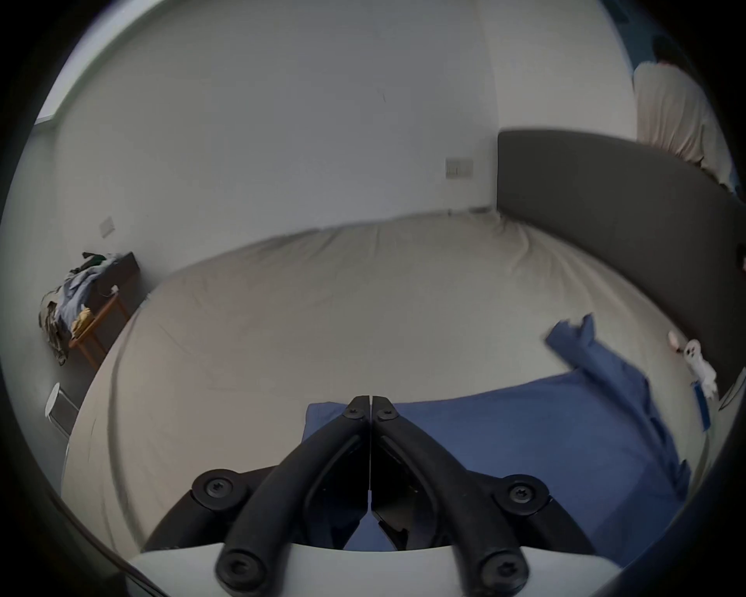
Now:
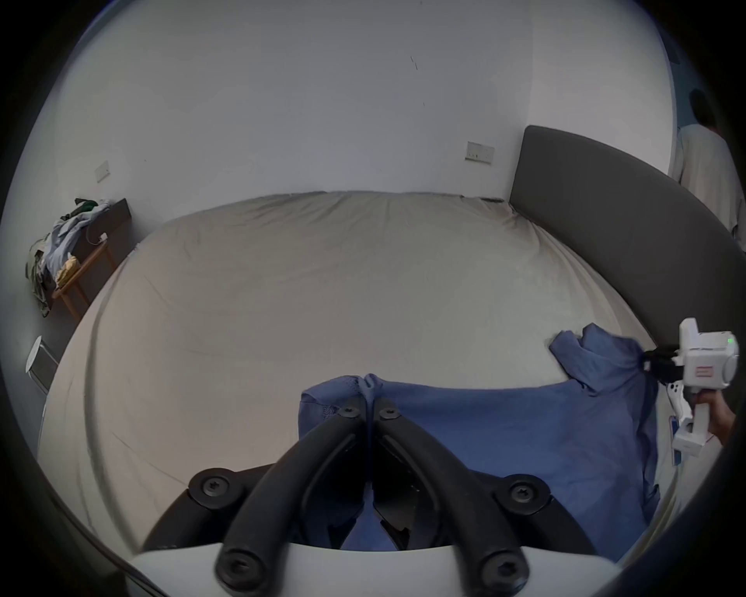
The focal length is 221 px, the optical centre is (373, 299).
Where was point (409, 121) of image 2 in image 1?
[386, 149]
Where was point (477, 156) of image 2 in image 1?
[457, 170]
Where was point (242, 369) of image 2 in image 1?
[252, 397]
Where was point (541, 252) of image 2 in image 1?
[531, 251]
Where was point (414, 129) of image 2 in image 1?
[392, 156]
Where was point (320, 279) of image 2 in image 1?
[318, 311]
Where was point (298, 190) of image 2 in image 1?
[293, 231]
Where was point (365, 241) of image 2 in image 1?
[358, 270]
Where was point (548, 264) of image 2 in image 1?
[538, 261]
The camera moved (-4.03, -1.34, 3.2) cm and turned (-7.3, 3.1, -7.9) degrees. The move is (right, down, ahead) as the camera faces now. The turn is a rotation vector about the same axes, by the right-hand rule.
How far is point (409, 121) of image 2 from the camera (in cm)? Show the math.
In image 1: (386, 149)
Lens distortion: too large to triangulate
Estimated depth ≈ 76.9 cm
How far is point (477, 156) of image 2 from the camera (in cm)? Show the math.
In image 1: (457, 170)
Lens distortion: too large to triangulate
Estimated depth ≈ 89.8 cm
